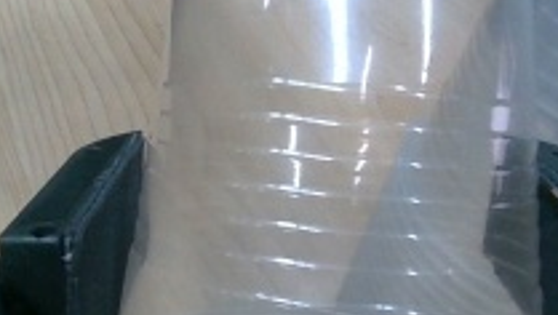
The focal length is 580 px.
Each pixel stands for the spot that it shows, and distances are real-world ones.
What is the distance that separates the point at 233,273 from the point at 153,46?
249 mm

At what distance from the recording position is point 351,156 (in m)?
0.11

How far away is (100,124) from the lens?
0.27m

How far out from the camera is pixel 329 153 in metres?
0.11

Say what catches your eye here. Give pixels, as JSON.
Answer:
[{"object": "clear plastic cup", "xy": [351, 161]}]

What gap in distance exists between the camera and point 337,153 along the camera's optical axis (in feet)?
0.36

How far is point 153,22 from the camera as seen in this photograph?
0.34 meters

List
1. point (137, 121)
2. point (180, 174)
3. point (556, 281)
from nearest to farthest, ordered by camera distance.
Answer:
point (556, 281)
point (180, 174)
point (137, 121)

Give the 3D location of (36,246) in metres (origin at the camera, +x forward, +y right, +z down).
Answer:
(0.069, -0.029, 0.011)

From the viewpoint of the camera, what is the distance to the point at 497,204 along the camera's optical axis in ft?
0.31

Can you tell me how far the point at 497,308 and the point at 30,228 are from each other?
0.237ft

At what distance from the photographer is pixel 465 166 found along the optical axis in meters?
0.10

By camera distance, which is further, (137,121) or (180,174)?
(137,121)

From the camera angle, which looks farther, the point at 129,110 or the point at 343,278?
the point at 129,110

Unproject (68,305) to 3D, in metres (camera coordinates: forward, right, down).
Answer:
(0.071, -0.026, 0.018)

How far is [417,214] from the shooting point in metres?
0.10

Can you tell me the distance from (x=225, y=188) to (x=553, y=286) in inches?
2.24

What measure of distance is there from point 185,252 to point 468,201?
4.8cm
